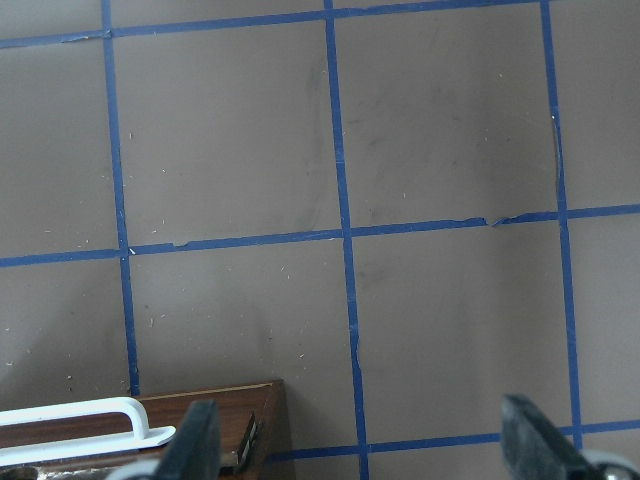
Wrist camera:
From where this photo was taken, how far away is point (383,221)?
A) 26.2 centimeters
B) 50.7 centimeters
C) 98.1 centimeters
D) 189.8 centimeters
B
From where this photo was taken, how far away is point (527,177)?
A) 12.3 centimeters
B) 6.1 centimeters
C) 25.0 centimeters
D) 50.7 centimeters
D
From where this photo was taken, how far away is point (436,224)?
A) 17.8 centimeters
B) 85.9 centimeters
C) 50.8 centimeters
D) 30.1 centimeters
C
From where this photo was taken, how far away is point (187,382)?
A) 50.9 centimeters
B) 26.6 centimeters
A
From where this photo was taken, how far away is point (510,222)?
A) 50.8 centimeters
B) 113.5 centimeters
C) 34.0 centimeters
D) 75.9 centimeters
A
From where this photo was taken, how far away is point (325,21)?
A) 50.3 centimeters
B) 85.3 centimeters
A
